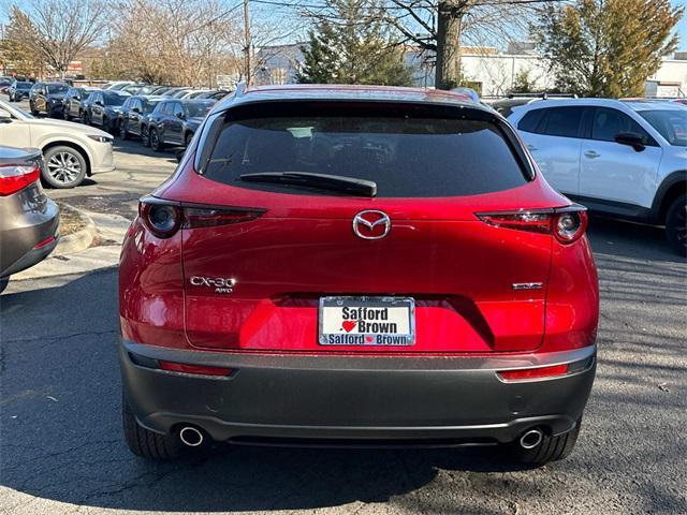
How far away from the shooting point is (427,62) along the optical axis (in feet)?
79.1

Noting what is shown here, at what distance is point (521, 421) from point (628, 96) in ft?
105

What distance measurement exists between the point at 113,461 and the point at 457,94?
257 centimetres

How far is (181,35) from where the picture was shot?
4444cm

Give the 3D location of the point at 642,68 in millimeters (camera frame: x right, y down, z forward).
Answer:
(14260, -9038, 31781)

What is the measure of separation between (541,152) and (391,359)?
7.90m

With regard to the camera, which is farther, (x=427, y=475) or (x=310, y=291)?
(x=427, y=475)

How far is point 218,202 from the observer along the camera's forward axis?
2.57 meters

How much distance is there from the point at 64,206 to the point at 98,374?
6.18 m

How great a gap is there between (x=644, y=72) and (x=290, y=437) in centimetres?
3428

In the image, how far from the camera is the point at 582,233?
2740 mm

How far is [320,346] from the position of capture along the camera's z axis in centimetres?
257

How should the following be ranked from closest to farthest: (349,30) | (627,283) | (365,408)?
(365,408)
(627,283)
(349,30)

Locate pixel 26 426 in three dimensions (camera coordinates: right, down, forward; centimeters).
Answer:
(-174, 93, 365)

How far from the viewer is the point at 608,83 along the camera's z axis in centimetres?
3142

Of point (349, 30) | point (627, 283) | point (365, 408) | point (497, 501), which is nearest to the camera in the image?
point (365, 408)

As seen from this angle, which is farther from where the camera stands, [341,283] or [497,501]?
[497,501]

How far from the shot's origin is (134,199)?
1165 cm

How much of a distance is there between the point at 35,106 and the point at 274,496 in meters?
38.0

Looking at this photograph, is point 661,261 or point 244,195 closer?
point 244,195

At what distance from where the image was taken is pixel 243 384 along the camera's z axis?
254cm

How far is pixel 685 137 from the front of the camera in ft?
27.5

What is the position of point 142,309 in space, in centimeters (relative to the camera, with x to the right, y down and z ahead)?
(-81, 21, 267)
